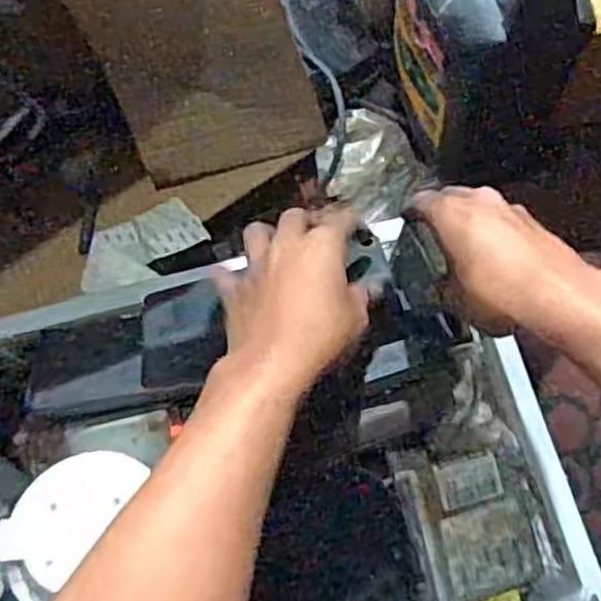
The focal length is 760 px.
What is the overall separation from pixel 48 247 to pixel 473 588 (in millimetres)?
506

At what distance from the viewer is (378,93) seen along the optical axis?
0.750 m

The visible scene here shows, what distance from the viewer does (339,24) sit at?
0.738m

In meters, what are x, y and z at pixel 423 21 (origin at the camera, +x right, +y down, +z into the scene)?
(0.099, -0.225, 0.583)

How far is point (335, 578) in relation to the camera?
57.8 centimetres

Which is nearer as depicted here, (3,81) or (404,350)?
(404,350)

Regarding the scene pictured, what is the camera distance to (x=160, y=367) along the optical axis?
1.912ft

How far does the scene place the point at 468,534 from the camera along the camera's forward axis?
0.561 metres

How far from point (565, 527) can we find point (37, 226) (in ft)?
1.820

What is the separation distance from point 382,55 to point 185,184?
9.16 inches

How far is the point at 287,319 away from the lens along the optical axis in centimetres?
41.7

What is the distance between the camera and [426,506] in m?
0.559

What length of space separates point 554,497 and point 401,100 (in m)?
0.398

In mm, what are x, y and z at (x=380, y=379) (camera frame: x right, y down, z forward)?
(59, 54, 563)

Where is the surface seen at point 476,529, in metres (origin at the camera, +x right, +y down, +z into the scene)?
(0.127, 0.159, 0.563)

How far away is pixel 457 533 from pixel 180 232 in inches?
13.60

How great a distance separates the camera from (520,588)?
56.6 centimetres

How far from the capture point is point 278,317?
421 millimetres

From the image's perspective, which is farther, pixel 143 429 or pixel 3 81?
pixel 3 81

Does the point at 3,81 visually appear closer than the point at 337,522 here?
No

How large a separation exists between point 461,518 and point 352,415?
0.346 ft
